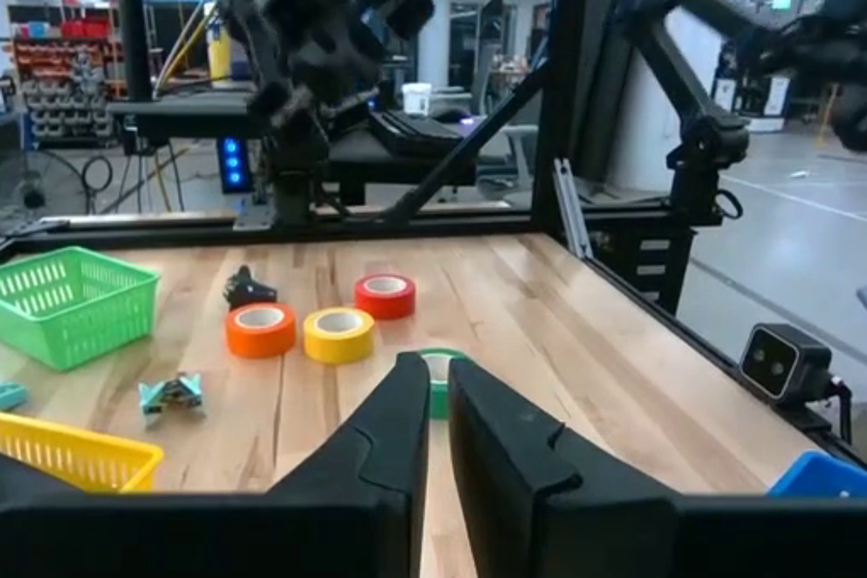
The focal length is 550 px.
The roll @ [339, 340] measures 56 millimeters across.
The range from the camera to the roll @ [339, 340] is 461 millimeters.
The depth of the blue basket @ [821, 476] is 259 millimeters.
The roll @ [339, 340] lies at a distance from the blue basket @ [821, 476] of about 322 millimeters.
